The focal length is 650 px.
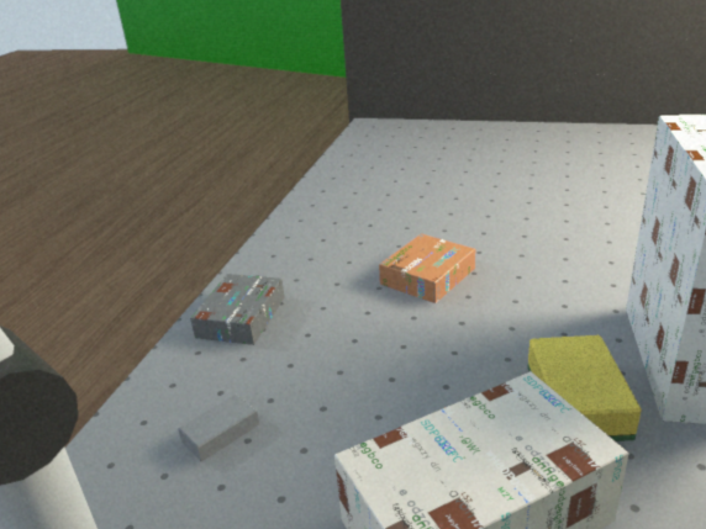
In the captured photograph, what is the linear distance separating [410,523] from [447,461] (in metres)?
0.053

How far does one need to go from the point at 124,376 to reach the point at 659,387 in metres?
1.424

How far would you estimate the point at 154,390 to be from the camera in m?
0.599

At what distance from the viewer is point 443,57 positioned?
1.157 meters

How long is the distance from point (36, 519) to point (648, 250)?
1.675 ft

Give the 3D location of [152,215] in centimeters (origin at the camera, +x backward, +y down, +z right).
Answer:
(-251.8, -19.1, -77.8)

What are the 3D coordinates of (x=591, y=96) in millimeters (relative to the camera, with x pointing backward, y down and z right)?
(-1121, -289, 411)

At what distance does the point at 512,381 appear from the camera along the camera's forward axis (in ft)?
1.567

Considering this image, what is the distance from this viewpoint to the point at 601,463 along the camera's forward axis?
1.335ft

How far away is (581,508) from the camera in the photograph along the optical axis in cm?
41.6

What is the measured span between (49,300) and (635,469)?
1921 mm

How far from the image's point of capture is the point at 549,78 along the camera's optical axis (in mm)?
1125

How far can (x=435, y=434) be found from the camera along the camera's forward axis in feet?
1.434

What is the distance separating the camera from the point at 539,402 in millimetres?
457

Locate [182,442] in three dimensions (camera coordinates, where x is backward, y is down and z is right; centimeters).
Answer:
(-53.7, 14.7, -14.1)

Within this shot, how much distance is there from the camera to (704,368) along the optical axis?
49.1 centimetres
